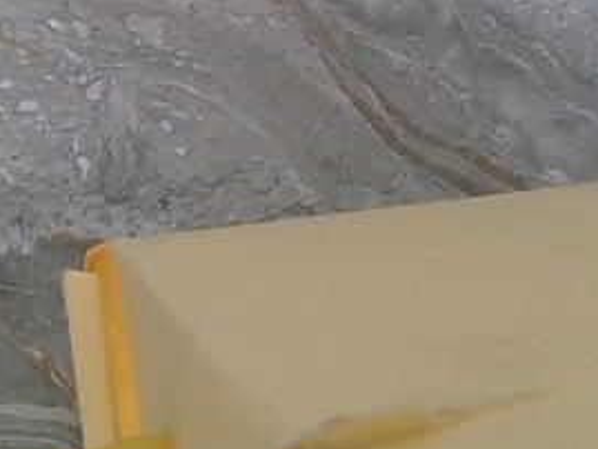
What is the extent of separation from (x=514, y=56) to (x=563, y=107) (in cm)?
1.7

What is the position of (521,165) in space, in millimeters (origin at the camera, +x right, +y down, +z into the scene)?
(52, -14, 216)

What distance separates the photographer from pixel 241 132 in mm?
202

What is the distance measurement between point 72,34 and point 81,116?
0.02m

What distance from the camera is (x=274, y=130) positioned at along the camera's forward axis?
0.669 ft

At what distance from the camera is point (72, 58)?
0.20 m

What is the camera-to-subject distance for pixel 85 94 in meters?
0.20

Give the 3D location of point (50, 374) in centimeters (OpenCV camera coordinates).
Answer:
(-5.0, 3.0, 17.3)

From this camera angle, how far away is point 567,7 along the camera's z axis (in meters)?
0.24

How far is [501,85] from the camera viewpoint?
0.22 metres

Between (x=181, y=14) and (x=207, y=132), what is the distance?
3.2 centimetres

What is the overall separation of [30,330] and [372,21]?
113mm

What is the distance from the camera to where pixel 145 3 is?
0.21m

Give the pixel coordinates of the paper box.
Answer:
[516, 423]

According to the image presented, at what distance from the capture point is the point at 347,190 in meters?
0.20
